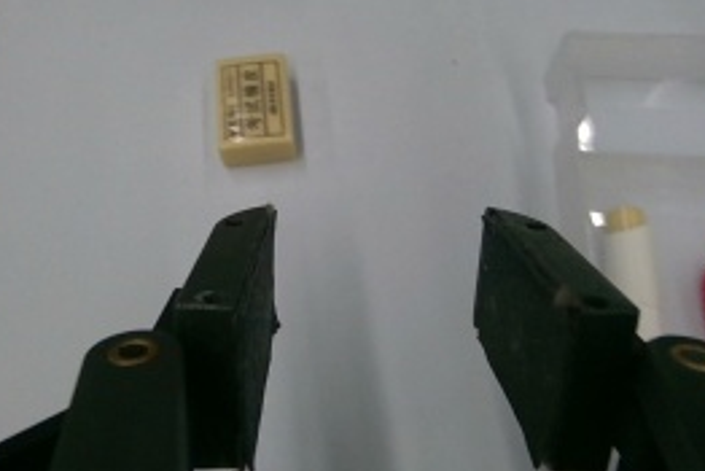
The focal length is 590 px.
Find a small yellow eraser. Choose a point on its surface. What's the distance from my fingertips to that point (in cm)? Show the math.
Where the fingertips would meet: at (365, 243), depth ≈ 11.2 cm
Small yellow eraser: at (254, 92), depth ≈ 18.0 cm
Forward = object depth − fingertip depth = 18.0 − 11.2 = 6.8 cm
Right of the fingertips ≈ -2.9 cm
Down from the fingertips ≈ -4.2 cm
Total distance = √(forward² + right² + down²) = √(6.8² + (-2.9)² + (-4.2)²) = 8.5 cm
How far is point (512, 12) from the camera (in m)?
0.205
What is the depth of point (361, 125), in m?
0.189
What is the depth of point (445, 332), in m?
0.162
